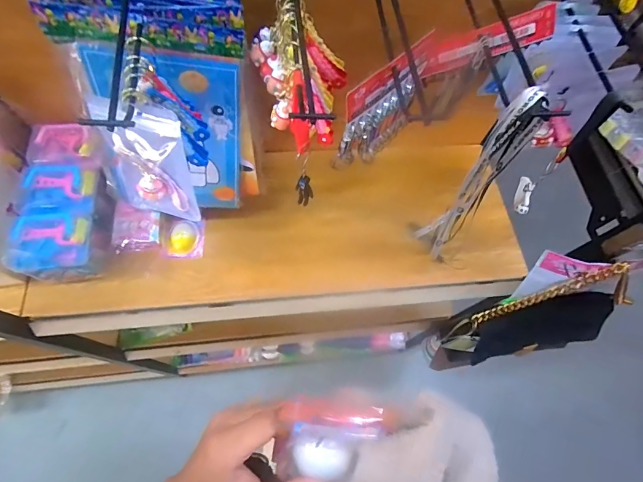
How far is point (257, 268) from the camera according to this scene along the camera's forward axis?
655 millimetres

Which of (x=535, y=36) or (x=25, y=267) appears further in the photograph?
(x=25, y=267)

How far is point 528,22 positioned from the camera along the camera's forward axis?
413mm

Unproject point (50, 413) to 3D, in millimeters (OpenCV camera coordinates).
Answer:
(-1056, 671, 1377)

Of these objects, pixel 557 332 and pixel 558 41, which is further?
pixel 557 332

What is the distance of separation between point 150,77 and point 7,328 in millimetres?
450

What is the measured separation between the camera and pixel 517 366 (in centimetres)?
207.9

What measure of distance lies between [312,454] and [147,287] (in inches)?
18.45

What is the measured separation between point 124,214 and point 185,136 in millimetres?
262

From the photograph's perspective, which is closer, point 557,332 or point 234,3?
point 234,3

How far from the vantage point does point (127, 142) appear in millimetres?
382

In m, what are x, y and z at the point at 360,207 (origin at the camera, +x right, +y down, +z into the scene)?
(0.078, -0.068, 0.725)

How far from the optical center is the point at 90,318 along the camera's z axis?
0.59 meters

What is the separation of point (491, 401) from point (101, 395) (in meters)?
2.03

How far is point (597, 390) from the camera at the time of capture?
190.8 centimetres

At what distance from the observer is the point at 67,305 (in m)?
0.59

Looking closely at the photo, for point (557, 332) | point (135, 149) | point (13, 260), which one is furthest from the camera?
point (557, 332)

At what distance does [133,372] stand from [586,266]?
1.49m

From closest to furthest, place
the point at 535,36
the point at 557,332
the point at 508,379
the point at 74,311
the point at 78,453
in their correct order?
the point at 535,36
the point at 74,311
the point at 557,332
the point at 78,453
the point at 508,379

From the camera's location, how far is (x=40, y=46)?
571 millimetres

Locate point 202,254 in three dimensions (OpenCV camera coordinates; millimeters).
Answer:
(-216, 25, 647)

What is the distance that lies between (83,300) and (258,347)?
29.44 inches

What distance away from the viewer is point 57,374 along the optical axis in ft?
4.06
